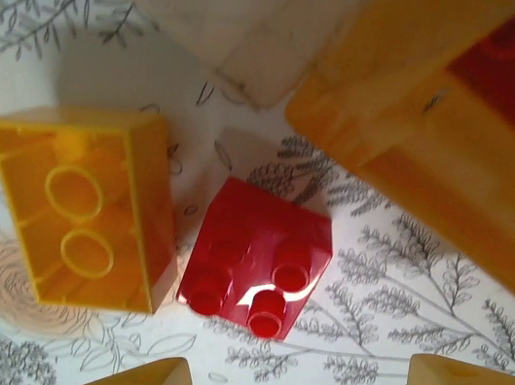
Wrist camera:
Query: Dragging the orange lego near (83, 172) to the right in the image: away from the centre or toward the centre? Answer in JSON.
Result: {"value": "toward the centre"}
Query: If a tracker's offset is estimated x minus true x (rightward positive), and it put the estimate on the orange lego near (83, 172) when the truth was the red lego near (263, 252), is the offset positive or negative? Answer in JSON.
Result: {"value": "negative"}
